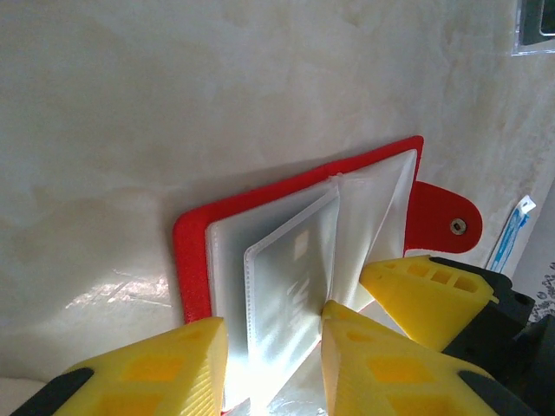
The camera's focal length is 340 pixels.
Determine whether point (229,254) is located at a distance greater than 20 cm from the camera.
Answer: No.
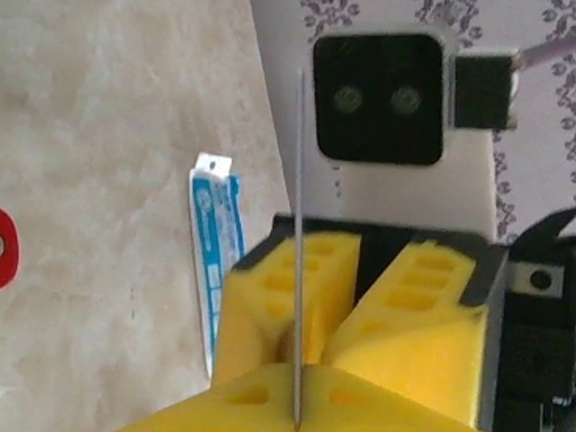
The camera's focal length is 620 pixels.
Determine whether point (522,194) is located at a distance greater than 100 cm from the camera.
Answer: No.
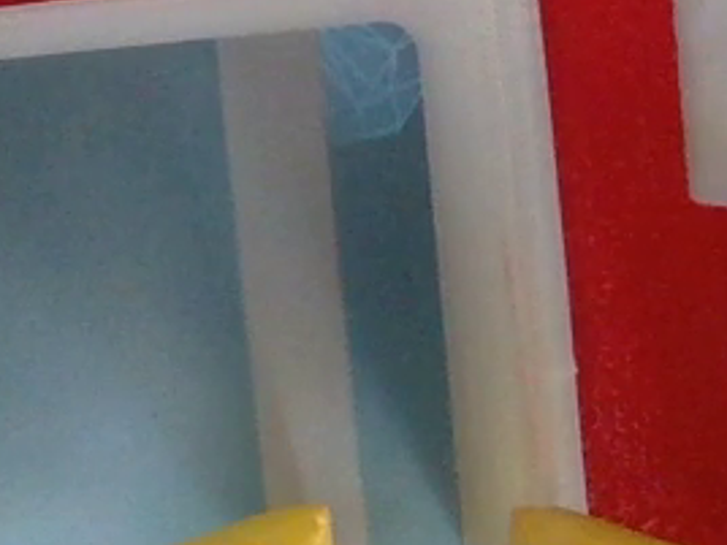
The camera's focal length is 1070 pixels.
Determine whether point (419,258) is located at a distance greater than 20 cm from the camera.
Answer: No.
